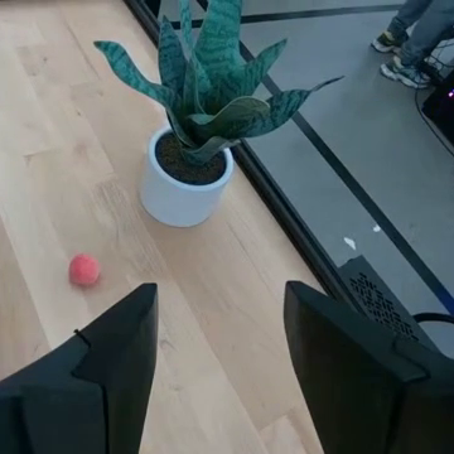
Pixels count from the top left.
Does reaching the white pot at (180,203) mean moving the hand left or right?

left

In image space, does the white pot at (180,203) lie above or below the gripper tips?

above

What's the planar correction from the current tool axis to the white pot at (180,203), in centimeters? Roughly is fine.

left by 1 centimetre; down by 7 centimetres

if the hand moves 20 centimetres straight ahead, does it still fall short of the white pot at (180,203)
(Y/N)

Y

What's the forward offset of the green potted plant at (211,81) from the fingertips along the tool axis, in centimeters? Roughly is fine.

31 centimetres

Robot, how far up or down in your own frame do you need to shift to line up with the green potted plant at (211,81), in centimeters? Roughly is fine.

up by 5 centimetres

